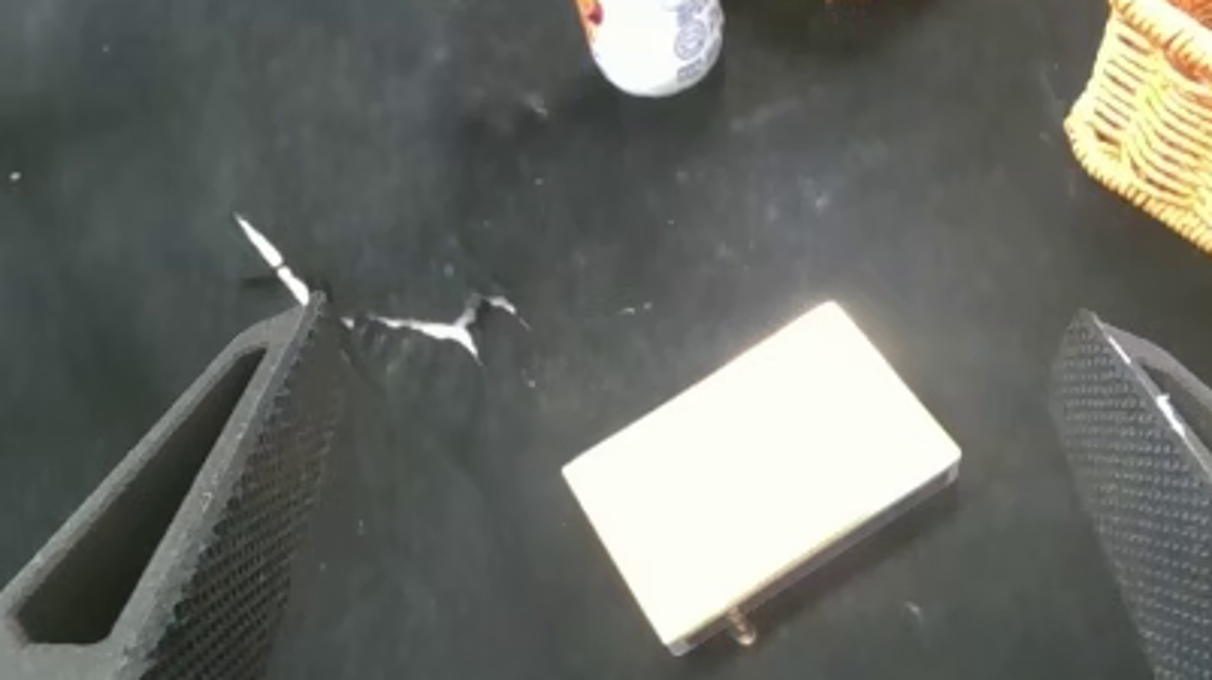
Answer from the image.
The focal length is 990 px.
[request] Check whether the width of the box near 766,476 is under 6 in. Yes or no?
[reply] yes
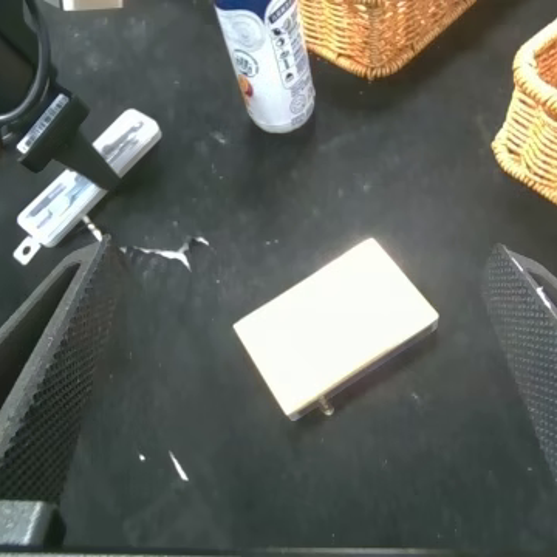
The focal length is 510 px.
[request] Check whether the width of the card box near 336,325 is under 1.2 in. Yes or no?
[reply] no
